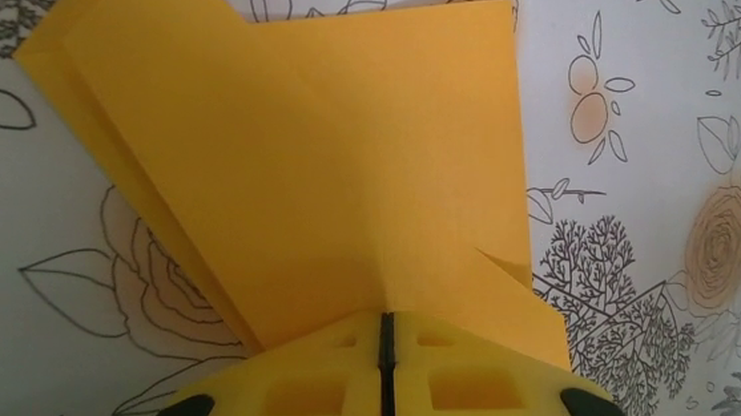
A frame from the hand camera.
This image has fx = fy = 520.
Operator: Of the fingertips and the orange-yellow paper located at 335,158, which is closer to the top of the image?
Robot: The orange-yellow paper located at 335,158
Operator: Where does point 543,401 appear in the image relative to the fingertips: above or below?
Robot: Below
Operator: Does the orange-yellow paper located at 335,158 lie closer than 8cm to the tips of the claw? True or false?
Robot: True
